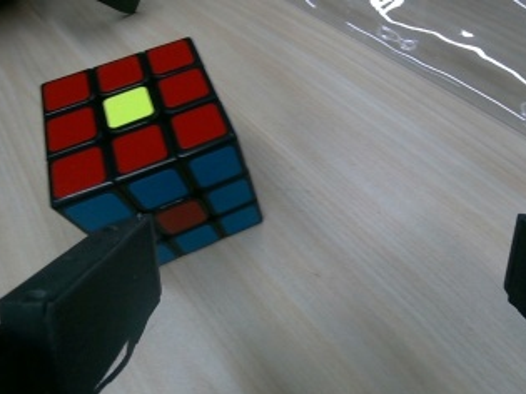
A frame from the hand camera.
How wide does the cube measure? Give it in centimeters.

5.5 cm

